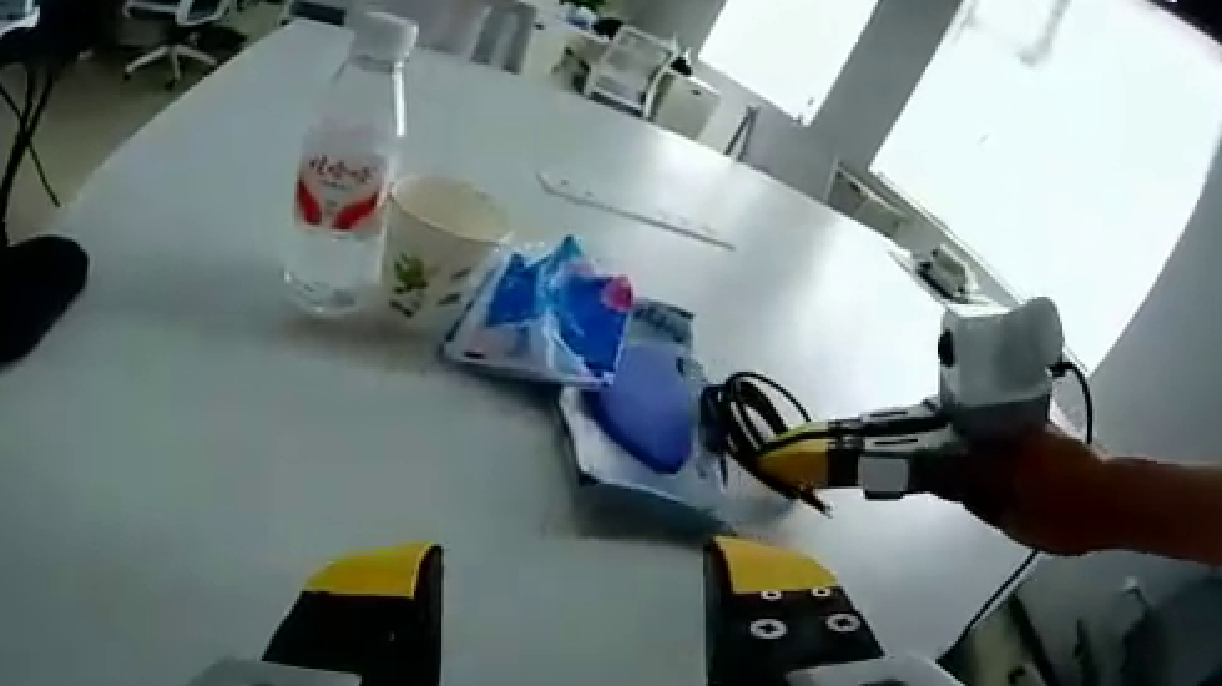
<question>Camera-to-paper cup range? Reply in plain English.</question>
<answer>Its depth is about 28.7 cm.</answer>
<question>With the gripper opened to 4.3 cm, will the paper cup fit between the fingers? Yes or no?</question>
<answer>No.</answer>
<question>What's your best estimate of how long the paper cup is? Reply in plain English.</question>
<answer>Roughly 9.2 cm.</answer>
